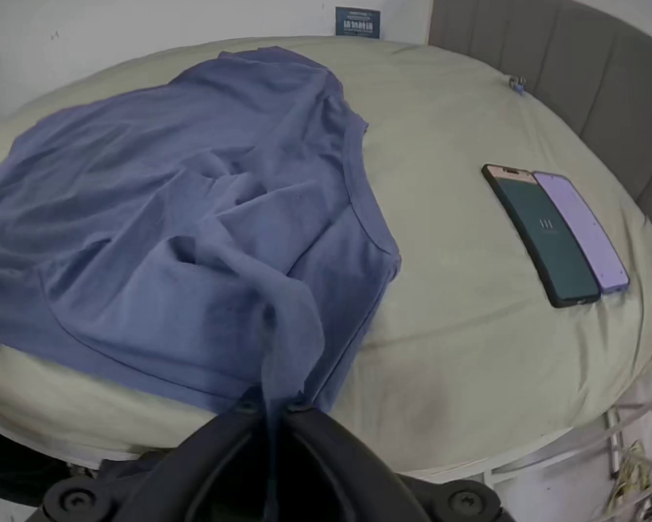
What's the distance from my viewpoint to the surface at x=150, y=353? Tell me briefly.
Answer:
That's 0.118 metres.
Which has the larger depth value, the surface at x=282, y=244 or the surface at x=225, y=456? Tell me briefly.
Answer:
The surface at x=282, y=244 is the more distant one.
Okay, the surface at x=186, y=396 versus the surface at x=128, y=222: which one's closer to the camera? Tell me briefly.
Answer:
That would be the surface at x=186, y=396.
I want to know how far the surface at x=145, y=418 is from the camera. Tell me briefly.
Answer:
0.108 metres.
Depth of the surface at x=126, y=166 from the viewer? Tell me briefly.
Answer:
Maybe 0.218 metres.
